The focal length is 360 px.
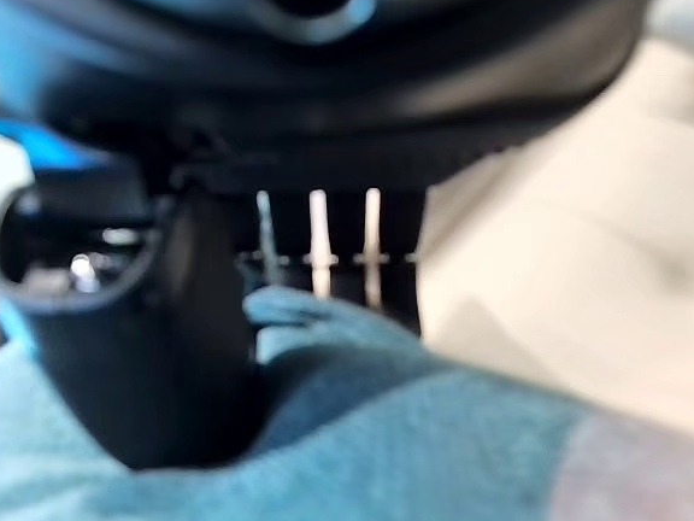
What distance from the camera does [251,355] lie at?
0.244ft

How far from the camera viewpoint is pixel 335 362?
7.0 centimetres

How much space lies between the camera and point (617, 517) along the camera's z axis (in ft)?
0.156

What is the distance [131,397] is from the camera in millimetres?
60

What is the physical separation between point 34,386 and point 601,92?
118 mm

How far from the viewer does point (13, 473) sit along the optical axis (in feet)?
0.194

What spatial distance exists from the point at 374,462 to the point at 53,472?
55 millimetres

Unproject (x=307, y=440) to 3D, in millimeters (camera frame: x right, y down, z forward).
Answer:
(-6, 29, 59)

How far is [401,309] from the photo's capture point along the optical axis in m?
0.121

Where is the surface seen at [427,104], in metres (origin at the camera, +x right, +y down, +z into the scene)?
(0.011, -0.021, 0.051)

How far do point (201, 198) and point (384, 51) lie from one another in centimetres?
3.6

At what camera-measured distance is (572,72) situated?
0.052 metres

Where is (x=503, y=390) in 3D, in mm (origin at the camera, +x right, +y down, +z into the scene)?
(27, 23, 64)

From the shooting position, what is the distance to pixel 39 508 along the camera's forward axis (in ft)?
0.172

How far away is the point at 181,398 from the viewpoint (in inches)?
2.45

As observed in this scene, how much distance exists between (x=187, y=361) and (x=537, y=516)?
5.6 centimetres

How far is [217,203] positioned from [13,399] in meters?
0.060
